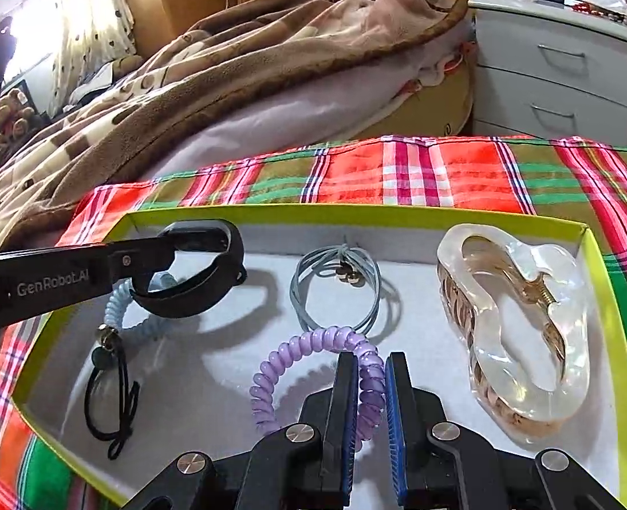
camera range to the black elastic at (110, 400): 153 millimetres
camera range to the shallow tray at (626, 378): 76 millimetres
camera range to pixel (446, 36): 603 millimetres
